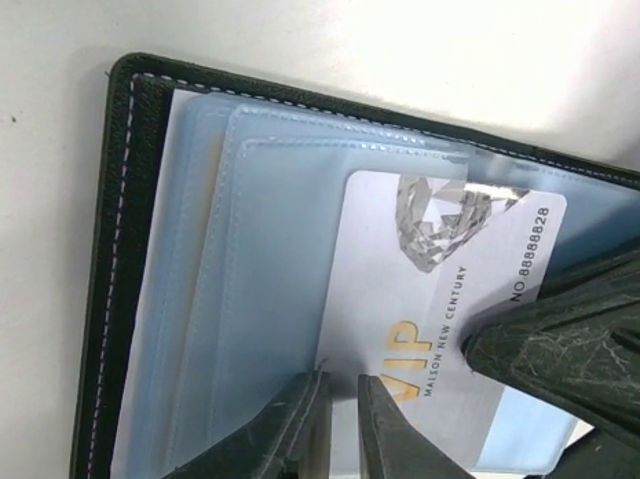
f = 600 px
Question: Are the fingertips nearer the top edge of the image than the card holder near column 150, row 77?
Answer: No

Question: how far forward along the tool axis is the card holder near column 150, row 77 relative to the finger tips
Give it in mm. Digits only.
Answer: 13

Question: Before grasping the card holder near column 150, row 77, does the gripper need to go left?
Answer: Yes

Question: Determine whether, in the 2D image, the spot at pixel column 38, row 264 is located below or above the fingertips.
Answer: Above

